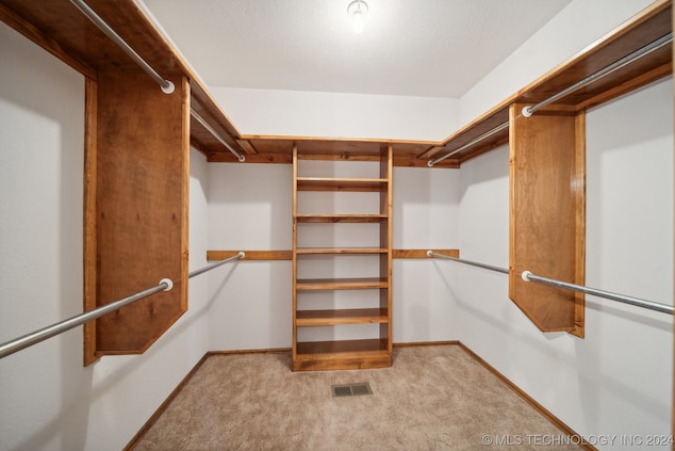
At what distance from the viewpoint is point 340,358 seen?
7.50 feet

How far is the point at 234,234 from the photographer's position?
2.59m

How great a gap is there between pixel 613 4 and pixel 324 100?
209 centimetres

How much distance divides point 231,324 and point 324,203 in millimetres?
1595

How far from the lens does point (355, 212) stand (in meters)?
2.68

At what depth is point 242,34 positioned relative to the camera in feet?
6.04

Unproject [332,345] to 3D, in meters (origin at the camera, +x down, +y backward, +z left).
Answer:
(1.22, -2.53, 0.05)

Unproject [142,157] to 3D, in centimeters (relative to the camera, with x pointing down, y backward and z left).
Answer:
(-33, -120, 94)

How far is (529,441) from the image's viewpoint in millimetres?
1549

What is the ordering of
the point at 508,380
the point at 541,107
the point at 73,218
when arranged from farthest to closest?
the point at 508,380 → the point at 541,107 → the point at 73,218

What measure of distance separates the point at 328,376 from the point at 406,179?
6.92 ft

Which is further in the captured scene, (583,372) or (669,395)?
(583,372)

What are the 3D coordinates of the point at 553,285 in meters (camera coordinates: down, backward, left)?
(0.31, -1.31, -1.13)

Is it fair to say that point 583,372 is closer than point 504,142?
Yes

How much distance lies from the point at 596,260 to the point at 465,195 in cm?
136

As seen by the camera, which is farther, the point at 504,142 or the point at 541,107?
the point at 504,142

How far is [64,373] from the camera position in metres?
1.09

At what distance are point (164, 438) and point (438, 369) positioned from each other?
2.16 metres

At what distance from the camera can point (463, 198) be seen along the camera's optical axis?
2740 millimetres

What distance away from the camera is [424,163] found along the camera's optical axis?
9.05ft

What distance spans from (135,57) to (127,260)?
886 millimetres

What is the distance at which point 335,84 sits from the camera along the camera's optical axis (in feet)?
8.23

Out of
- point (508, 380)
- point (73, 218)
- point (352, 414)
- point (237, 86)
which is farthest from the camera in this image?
point (237, 86)
